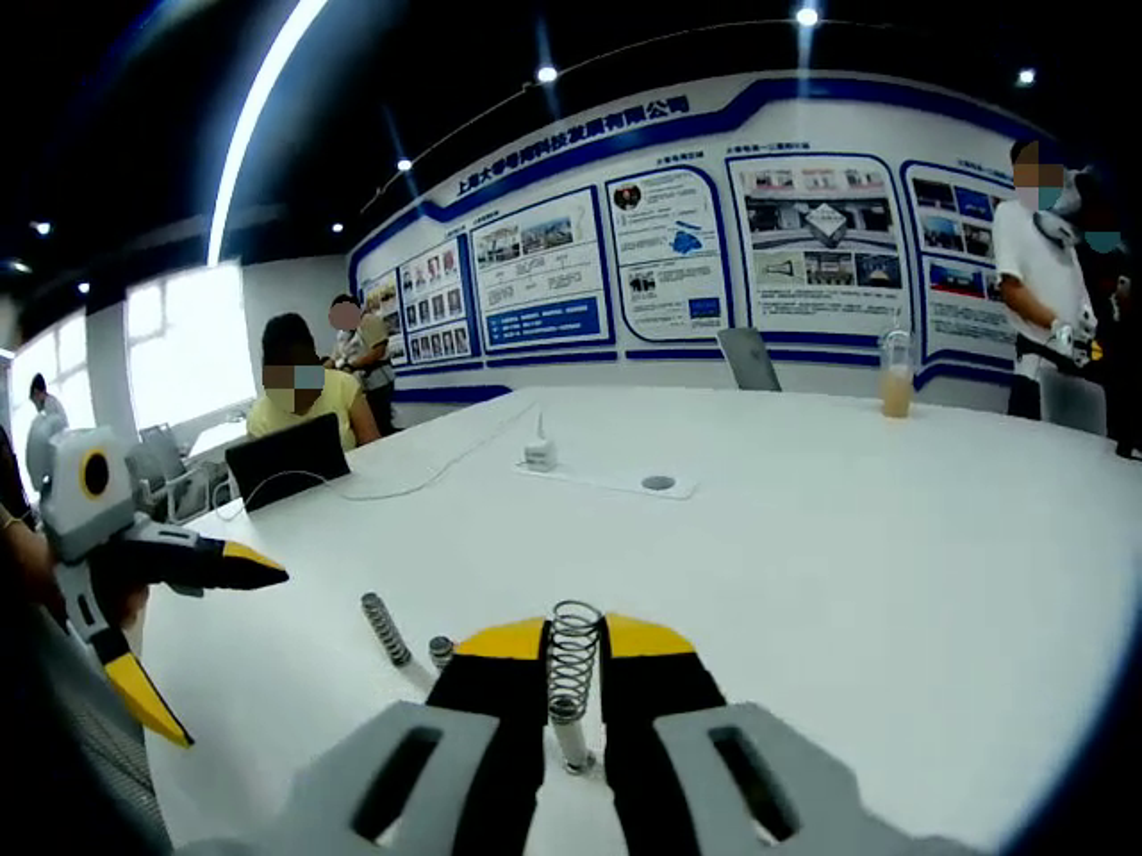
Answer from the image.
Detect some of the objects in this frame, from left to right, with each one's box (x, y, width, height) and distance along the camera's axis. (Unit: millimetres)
1. black laptop: [225, 414, 125, 98], 497 mm
2. gray office chair: [717, 328, 65, 64], 1089 mm

